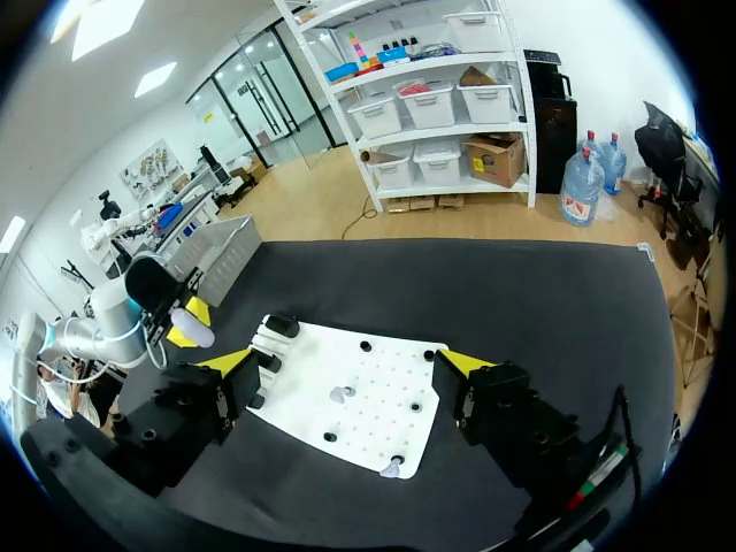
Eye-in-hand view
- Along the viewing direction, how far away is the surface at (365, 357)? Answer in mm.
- Roughly 284 mm from the viewpoint.
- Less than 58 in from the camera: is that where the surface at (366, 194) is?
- no
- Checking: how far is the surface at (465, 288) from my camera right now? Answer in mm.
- 300 mm, roughly.
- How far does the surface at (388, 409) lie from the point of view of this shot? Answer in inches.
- Maybe 9.0 in.
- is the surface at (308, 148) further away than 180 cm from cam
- yes
